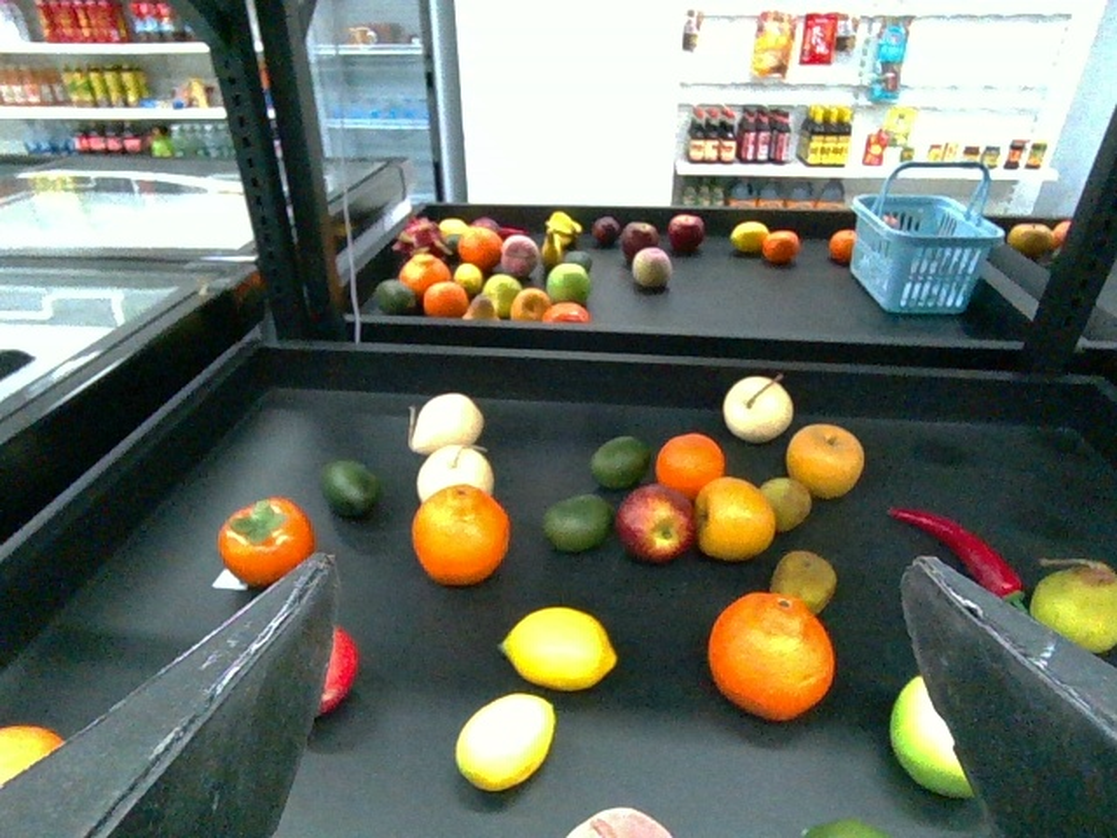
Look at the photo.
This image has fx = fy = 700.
Operator: the depth at the red chilli near (959, 550)? Answer in a sentence.
Robot: The scene depth at the red chilli near (959, 550) is 28.0 inches.
Operator: What's the grasp width for the yellow lemon near (559, 648)? Tell me briefly.
Robot: The yellow lemon near (559, 648) has a width of 3.1 inches.
Operator: What depth does the camera see the rounder orange near (768, 655) at? Answer in a sentence.
Robot: Along the camera's viewing axis, the rounder orange near (768, 655) is 21.0 inches out.
